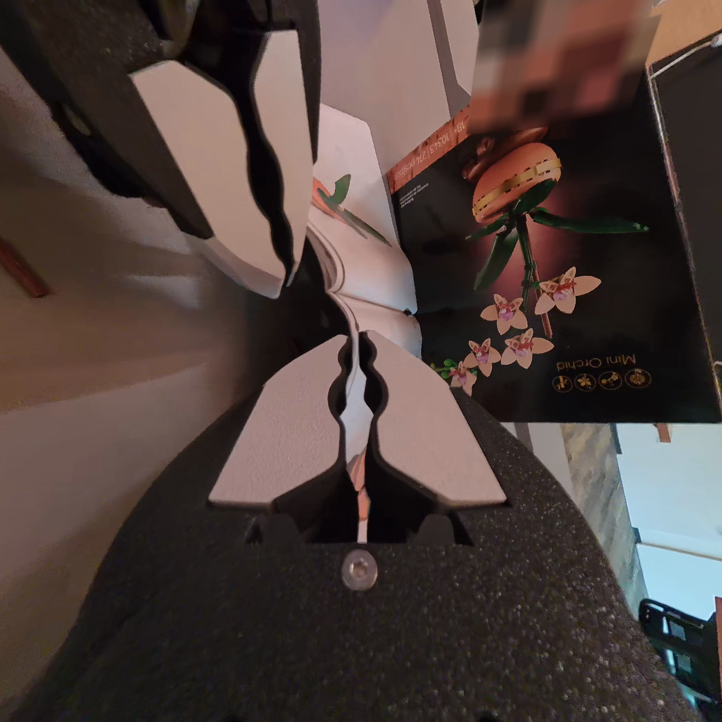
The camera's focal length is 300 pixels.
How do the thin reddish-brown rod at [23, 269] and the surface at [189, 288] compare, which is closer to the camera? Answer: thin reddish-brown rod at [23, 269]
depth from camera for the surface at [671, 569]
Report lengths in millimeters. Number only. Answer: 3532
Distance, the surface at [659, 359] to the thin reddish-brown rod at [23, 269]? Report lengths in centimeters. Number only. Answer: 32.3
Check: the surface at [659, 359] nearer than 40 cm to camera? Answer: yep
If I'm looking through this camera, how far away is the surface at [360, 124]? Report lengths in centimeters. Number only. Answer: 29.4
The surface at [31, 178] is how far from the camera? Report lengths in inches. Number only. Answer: 5.3
